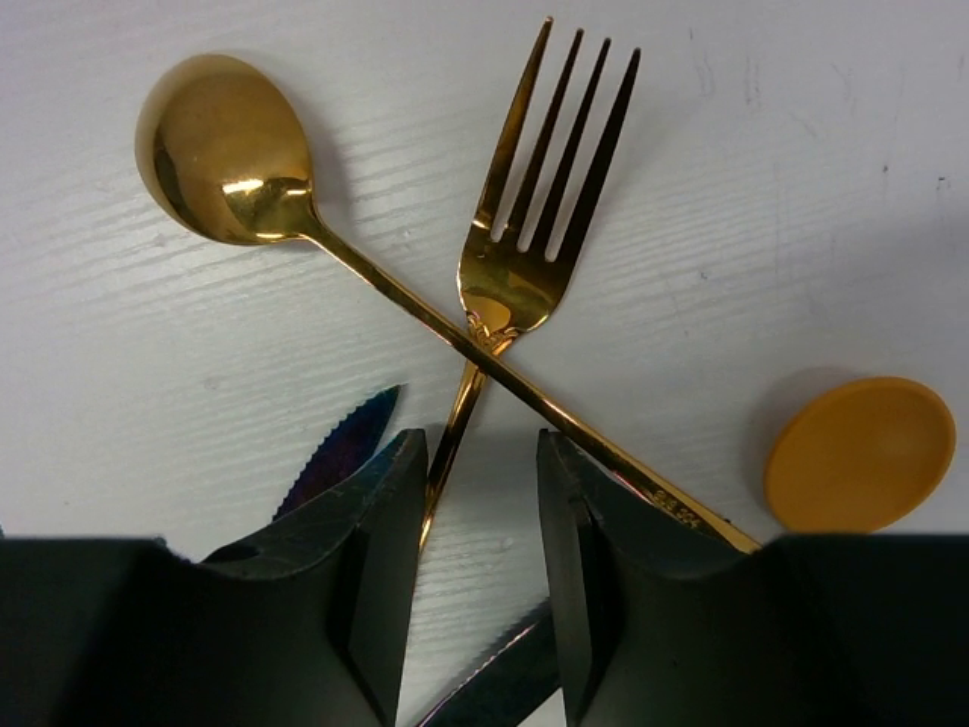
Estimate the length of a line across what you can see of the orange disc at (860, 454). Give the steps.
Physical size ≈ 4.3 cm
Edge pixels: (768, 454), (953, 454)
Size in the image = 953 - 768 = 185 px
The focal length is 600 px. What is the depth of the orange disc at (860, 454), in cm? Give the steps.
Distance = focal length × physical size / size in the image = 600 × 4.3 / 185 = 13.9 cm
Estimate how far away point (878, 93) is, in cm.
13.1
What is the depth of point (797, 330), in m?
0.140
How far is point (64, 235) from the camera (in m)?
0.153
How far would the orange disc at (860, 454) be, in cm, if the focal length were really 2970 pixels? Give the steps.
Distance = focal length × physical size / size in the image = 2970 × 4.3 / 185 = 69.0 cm
